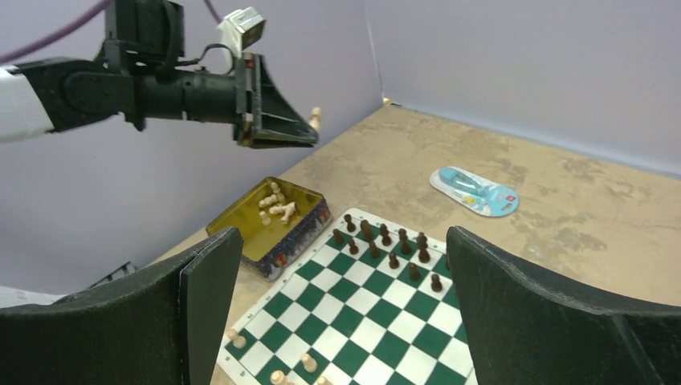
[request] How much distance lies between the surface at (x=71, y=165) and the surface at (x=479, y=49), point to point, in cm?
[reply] Around 76.2 centimetres, point to point.
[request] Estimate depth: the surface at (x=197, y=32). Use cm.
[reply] About 62.5 centimetres.
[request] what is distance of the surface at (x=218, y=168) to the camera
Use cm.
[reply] Estimated at 74.3 centimetres.
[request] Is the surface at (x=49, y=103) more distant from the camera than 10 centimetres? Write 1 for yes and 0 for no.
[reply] 1
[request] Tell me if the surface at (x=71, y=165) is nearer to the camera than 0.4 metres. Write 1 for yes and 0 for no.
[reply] 0
